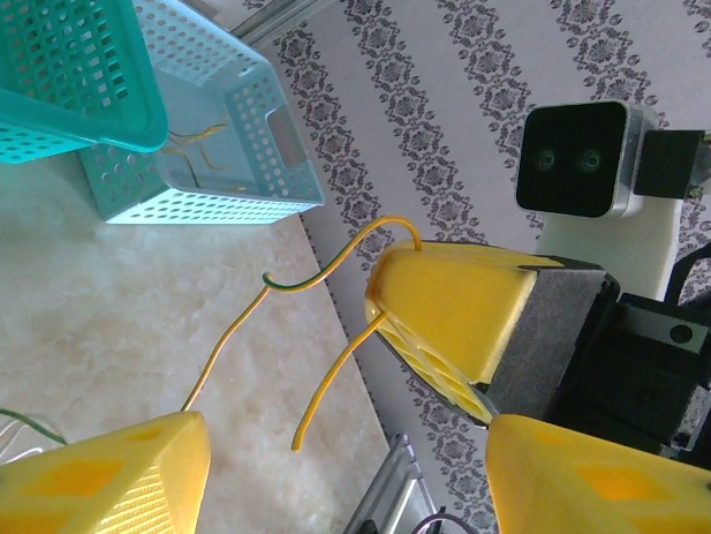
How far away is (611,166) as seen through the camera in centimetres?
15.9

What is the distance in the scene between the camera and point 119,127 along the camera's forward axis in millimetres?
261

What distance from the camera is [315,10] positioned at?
746 mm

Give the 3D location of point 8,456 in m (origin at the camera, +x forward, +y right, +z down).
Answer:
(0.241, -0.191, 0.104)

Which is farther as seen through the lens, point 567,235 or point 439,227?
point 439,227

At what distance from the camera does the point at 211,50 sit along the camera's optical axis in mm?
515

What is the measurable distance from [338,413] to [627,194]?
0.489m

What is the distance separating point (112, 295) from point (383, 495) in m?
0.455

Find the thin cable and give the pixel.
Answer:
(225, 338)

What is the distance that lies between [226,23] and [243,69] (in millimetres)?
236

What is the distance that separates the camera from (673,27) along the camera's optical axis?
0.589 meters

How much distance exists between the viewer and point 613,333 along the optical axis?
0.156 meters

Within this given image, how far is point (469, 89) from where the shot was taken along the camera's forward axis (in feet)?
2.232

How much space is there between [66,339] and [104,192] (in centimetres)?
12.0

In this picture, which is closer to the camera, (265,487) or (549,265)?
(549,265)

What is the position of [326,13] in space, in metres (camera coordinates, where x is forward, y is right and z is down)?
(0.744, -0.048, -0.418)

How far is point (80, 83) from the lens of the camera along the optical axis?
0.306 metres

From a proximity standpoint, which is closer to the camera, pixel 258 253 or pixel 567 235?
pixel 567 235
